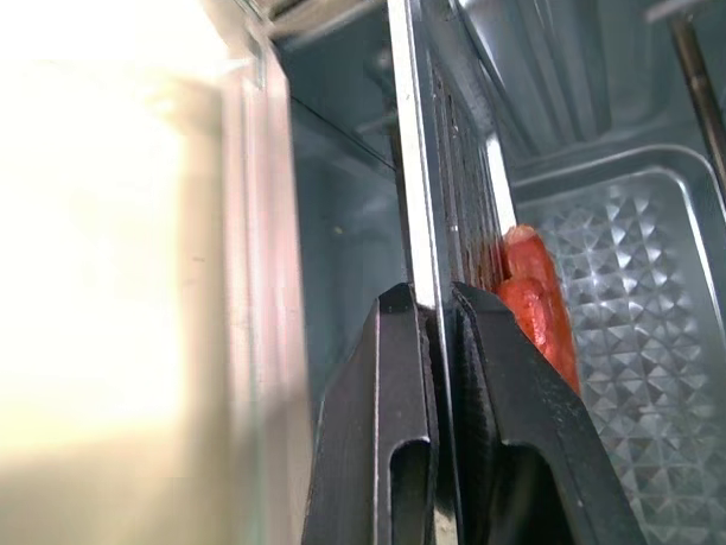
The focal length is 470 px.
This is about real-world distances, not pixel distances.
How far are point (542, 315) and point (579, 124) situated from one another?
6.44 inches

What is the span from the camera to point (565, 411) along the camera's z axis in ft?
0.203

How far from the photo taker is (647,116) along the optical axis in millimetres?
243

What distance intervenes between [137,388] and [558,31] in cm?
20.5

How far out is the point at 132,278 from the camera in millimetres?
143

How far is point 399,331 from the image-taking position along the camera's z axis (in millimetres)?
73

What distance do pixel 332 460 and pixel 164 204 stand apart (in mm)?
129

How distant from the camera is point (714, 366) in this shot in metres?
0.232

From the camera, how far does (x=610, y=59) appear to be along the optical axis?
0.208 m

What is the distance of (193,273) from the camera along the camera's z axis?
163mm

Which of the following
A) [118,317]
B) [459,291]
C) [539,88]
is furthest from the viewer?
[539,88]

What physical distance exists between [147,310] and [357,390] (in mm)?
103

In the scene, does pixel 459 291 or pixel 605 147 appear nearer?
pixel 459 291

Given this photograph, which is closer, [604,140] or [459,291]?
[459,291]

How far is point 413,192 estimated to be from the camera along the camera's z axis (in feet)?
0.291

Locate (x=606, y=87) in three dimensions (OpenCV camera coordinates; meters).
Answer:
(0.119, -0.090, 0.226)

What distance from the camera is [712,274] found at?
232 millimetres

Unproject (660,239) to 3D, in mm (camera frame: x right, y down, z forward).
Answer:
(159, -18, 249)

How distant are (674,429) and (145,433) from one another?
237mm

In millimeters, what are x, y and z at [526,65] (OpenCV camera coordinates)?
(74, -93, 209)

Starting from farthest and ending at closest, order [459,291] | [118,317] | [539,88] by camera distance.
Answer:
[539,88] → [118,317] → [459,291]

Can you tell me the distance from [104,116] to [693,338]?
281mm

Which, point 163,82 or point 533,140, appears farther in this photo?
point 533,140
